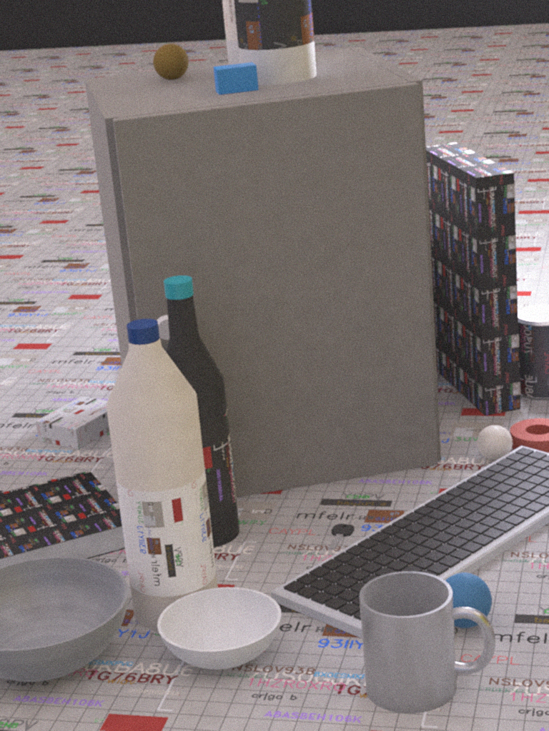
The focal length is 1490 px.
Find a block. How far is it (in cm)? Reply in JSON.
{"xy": [236, 78], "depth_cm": 166.9}
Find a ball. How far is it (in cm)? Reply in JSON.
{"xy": [171, 61], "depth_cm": 176.5}
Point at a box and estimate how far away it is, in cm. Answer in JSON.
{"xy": [475, 276], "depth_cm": 187.8}
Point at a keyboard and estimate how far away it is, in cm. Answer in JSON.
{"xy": [431, 538], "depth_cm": 159.7}
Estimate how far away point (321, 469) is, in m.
1.769
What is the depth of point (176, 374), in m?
1.430
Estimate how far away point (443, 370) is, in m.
2.060
